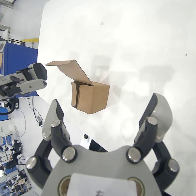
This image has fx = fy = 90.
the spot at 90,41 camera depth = 0.311 meters
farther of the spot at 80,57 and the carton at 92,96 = The spot at 80,57
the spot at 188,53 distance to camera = 0.164 meters
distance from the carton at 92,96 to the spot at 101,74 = 0.106 meters
